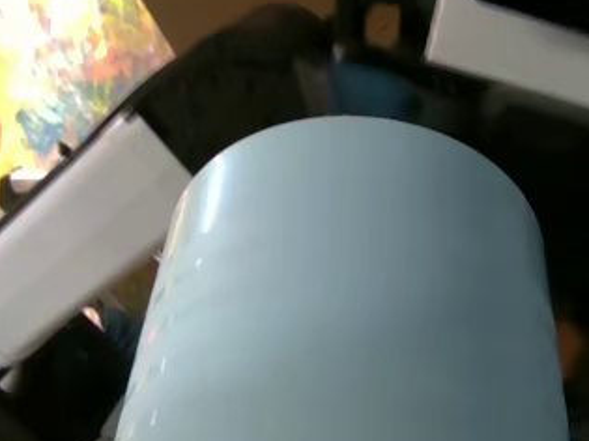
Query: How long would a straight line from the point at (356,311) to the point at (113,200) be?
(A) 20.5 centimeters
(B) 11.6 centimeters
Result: A
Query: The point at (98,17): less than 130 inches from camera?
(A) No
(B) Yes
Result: B
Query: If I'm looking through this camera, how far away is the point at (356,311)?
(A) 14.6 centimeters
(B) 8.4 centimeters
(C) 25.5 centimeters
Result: B
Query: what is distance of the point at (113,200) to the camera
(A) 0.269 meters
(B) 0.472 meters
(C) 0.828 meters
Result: A
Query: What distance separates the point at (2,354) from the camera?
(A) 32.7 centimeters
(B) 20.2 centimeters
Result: A
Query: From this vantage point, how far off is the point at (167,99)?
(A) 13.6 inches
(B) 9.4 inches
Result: B
